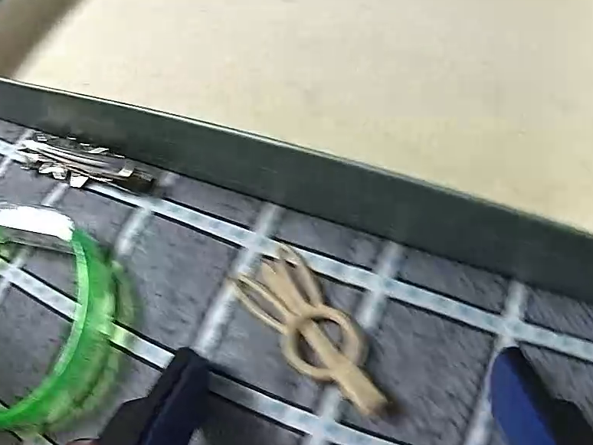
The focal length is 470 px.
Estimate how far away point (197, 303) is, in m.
0.13
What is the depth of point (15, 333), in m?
0.12
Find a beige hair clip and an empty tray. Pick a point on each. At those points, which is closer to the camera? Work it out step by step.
Beige hair clip: pixel (310, 326), depth ≈ 12.6 cm
Empty tray: pixel (360, 20), depth ≈ 18.3 cm
Compare the depths: 12.6 < 18.3
Closer to the camera: beige hair clip
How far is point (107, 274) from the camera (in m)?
0.13
